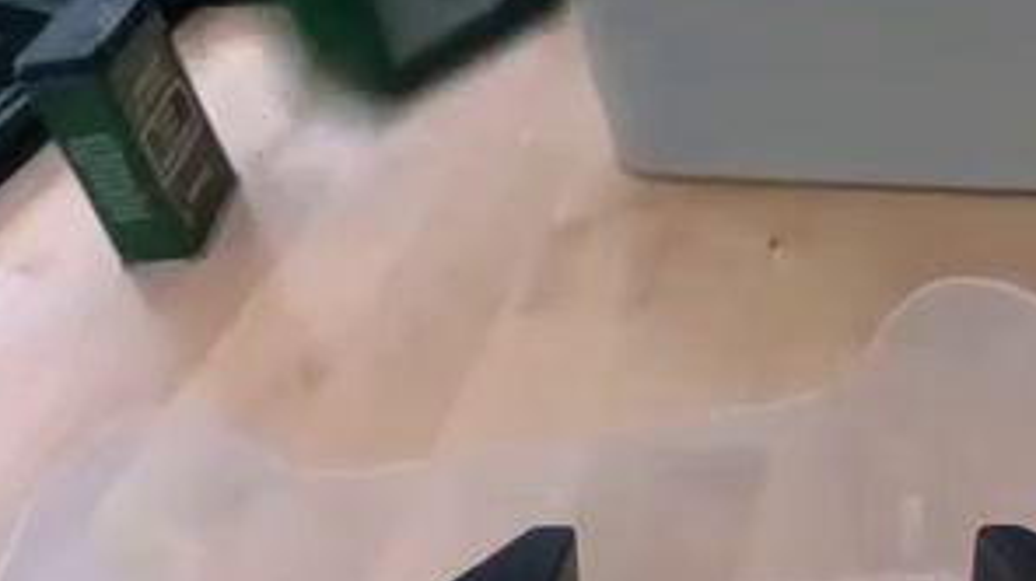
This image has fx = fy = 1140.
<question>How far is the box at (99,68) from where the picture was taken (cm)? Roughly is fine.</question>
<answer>36 cm</answer>
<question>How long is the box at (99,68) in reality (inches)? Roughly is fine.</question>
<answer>4 in</answer>
